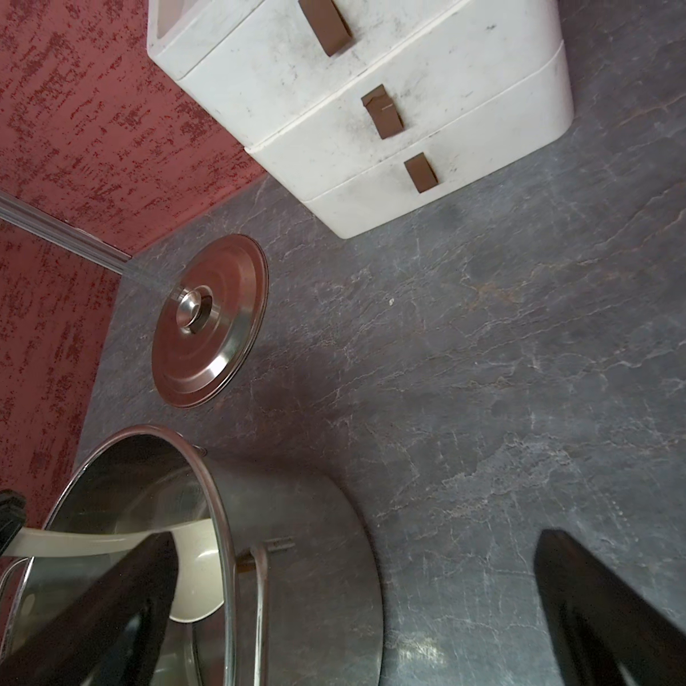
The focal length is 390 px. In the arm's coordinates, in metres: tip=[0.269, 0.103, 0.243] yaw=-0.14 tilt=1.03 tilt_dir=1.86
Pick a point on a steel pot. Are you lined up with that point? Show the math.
Steel pot: pixel (297, 622)
Spot straight below the gripper: (542, 539)
Offset right in the image ~ -0.125 m
Offset up in the image ~ -0.044 m
Image right, in the arm's axes = (cos(yaw), sin(yaw)) = (cos(-0.14), sin(-0.14)) = (0.990, -0.140)
Image up, in the arm's axes = (-sin(yaw), cos(yaw)) = (0.140, 0.990)
Move = offset right * image right + offset up * image up = -0.125 * (0.990, -0.140) + (-0.044) * (0.140, 0.990) = (-0.130, -0.026) m
Target = tip + move = (0.269, 0.103) + (-0.130, -0.026) = (0.139, 0.077) m
Distance to move = sqrt((-0.130)**2 + (-0.026)**2) = 0.133 m
Lined up (within 0.02 m)? 0.133 >= 0.02, so no
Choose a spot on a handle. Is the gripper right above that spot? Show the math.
Handle: pixel (324, 30)
Spot straight below the gripper: (542, 539)
Offset right in the image ~ -0.046 m
Offset up in the image ~ 0.296 m
Image right, in the arm's axes = (cos(yaw), sin(yaw)) = (cos(-0.14), sin(-0.14)) = (0.990, -0.140)
Image up, in the arm's axes = (-sin(yaw), cos(yaw)) = (0.140, 0.990)
Move = offset right * image right + offset up * image up = -0.046 * (0.990, -0.140) + 0.296 * (0.140, 0.990) = (-0.004, 0.299) m
Target = tip + move = (0.269, 0.103) + (-0.004, 0.299) = (0.265, 0.402) m
Distance to move = sqrt((-0.004)**2 + 0.299**2) = 0.299 m
Lined up (within 0.02 m)? 0.299 >= 0.02, so no
